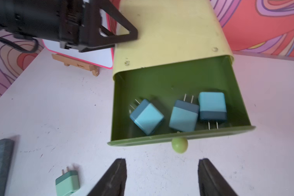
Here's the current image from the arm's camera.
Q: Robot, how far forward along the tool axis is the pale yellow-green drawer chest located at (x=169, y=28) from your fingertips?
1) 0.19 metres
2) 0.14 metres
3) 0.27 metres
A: 1)
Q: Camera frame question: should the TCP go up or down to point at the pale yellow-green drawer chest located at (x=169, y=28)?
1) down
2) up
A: 2)
